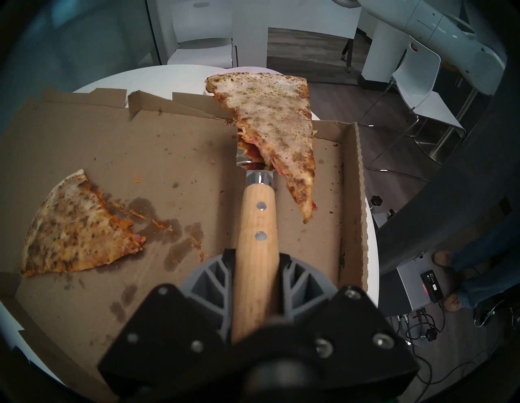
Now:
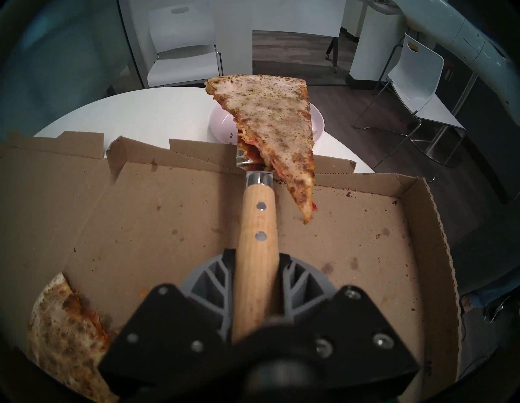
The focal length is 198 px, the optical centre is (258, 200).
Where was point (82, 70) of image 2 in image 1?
[109, 52]
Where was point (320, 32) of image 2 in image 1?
[337, 33]
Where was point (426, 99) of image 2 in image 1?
[424, 96]
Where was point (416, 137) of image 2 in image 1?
[422, 139]
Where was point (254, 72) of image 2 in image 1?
[266, 68]
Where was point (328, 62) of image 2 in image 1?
[343, 62]
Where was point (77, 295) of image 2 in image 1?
[90, 182]
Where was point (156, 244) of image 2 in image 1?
[153, 153]
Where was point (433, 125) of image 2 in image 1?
[438, 128]
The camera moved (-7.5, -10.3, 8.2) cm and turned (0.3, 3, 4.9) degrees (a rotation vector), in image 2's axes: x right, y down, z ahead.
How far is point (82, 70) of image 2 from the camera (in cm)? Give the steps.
Same point in image 1: (109, 52)
Lens distortion: too large to triangulate
Estimated depth ≈ 79.1 cm
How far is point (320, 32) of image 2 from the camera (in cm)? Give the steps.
Same point in image 1: (337, 33)
Lens distortion: too large to triangulate
Estimated depth ≈ 206.9 cm
